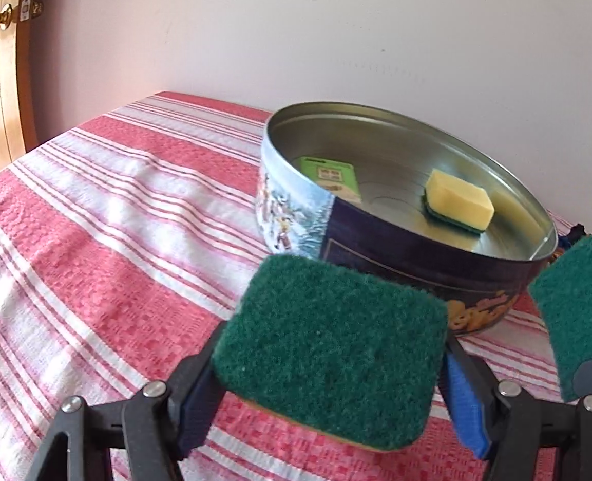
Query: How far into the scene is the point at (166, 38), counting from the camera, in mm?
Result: around 443 millimeters
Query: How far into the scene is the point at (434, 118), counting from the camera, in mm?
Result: around 402 millimeters
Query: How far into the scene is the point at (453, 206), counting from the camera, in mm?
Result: around 276 millimeters
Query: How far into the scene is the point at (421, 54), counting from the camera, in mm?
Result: around 354 millimeters
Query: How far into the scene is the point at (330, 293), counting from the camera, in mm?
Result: around 101 millimeters
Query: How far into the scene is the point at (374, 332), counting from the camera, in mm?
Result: around 92 millimeters
